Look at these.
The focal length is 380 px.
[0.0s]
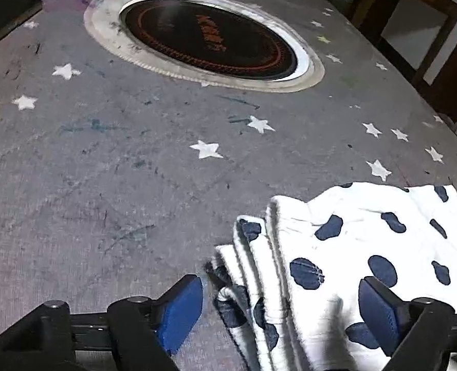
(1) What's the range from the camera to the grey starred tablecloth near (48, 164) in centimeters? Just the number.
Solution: 23.0
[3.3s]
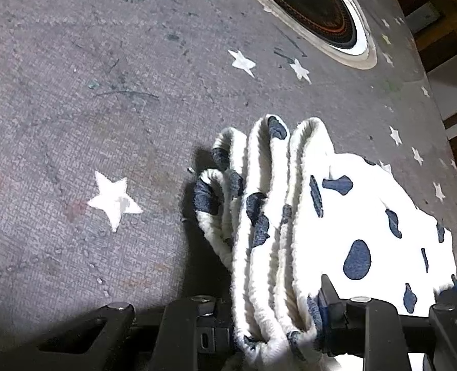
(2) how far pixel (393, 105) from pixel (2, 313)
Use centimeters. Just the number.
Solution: 43.0
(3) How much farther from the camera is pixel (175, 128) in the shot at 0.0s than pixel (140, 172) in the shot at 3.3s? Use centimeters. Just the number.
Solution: 12.6
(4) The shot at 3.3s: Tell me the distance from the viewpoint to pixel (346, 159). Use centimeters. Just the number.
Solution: 19.0
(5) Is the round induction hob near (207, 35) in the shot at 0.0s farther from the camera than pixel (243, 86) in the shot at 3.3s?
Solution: Yes.
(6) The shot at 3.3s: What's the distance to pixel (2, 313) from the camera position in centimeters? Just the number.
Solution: 10.8
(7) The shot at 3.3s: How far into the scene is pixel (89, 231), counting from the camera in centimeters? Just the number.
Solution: 14.2
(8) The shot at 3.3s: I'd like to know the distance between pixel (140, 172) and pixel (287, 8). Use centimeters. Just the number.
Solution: 27.4
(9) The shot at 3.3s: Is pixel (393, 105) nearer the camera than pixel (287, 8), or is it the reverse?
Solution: pixel (287, 8)
